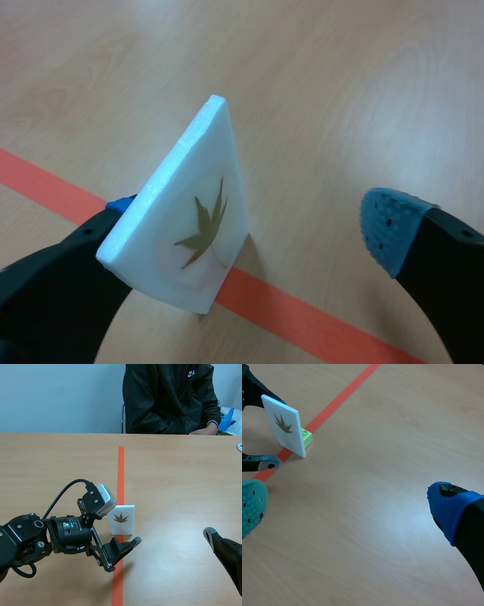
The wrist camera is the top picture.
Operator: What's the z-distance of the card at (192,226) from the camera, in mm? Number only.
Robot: 96
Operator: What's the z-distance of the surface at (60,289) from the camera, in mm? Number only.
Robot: 71
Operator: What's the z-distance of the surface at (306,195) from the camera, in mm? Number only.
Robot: 171
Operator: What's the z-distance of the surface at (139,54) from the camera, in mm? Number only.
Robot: 238
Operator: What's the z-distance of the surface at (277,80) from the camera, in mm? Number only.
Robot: 218
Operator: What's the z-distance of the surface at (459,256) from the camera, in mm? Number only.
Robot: 76
